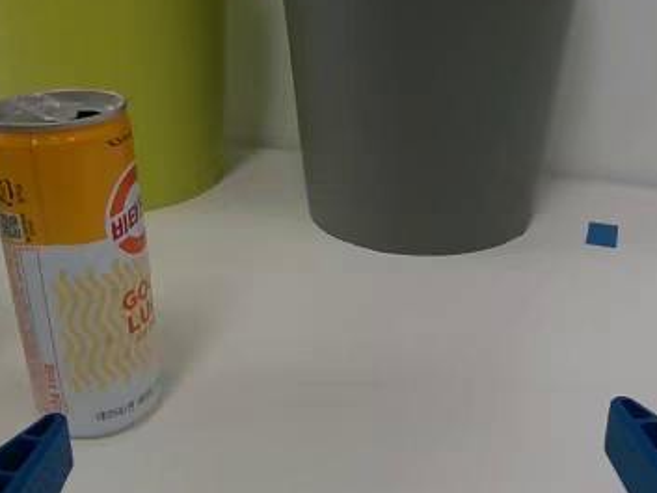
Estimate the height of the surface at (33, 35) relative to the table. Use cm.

It's 12.7cm up.

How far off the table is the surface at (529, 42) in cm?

Its height is 13.1cm.

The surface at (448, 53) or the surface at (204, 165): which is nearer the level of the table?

The surface at (204, 165) is lower.

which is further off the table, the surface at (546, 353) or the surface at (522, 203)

It's the surface at (522, 203).

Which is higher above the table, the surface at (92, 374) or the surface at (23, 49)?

The surface at (23, 49) is higher.

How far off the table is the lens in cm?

The camera is at 20.4cm.

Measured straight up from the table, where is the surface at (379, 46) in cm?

Its height is 13.0cm.

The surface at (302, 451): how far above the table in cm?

It's 0.0cm up.

